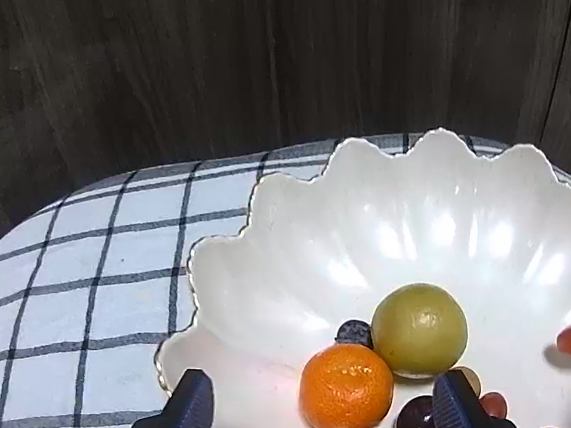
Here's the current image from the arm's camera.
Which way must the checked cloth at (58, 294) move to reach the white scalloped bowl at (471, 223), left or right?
right
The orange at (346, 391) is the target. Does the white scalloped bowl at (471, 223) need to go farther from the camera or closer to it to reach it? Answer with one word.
closer
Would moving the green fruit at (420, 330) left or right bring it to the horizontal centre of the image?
left
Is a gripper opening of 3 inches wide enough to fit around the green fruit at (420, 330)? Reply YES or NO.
YES
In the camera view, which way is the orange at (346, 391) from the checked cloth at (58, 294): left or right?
right
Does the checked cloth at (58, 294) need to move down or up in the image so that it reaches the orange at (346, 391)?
down
